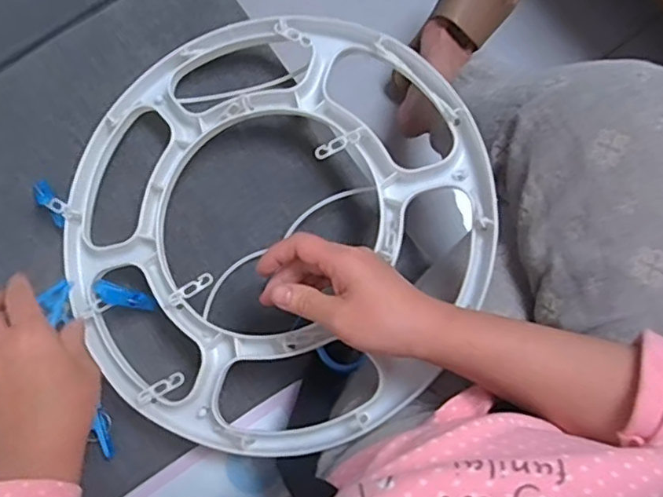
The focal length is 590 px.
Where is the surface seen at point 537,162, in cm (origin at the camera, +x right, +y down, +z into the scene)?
(16.3, -6.8, 46.8)

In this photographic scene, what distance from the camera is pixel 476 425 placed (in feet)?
1.070

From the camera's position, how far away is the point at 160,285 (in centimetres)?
51.0

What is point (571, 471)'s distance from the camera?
27.8 centimetres

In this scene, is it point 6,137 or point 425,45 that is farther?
point 425,45

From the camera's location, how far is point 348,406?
477 mm

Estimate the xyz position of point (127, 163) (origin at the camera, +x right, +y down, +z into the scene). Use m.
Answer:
(-0.195, -0.081, 0.565)

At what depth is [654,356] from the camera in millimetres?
349

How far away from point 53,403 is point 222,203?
0.243m

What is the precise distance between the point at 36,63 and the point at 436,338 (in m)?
0.487

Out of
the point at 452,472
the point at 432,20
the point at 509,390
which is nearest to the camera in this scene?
the point at 452,472

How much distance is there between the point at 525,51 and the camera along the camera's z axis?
1.065 meters

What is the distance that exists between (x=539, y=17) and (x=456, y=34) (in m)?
0.275

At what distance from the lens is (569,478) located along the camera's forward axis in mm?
275

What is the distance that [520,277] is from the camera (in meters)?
0.494

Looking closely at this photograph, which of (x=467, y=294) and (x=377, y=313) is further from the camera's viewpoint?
(x=467, y=294)

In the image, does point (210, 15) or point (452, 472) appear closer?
point (452, 472)

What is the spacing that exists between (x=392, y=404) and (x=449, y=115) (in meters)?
0.236

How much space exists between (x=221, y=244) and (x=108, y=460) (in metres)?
0.216

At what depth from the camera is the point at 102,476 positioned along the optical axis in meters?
0.520

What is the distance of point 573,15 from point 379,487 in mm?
975

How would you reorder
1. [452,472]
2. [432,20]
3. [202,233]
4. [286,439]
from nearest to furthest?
[452,472]
[286,439]
[202,233]
[432,20]

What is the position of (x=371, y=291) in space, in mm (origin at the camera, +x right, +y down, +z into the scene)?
(27, 29, 392)
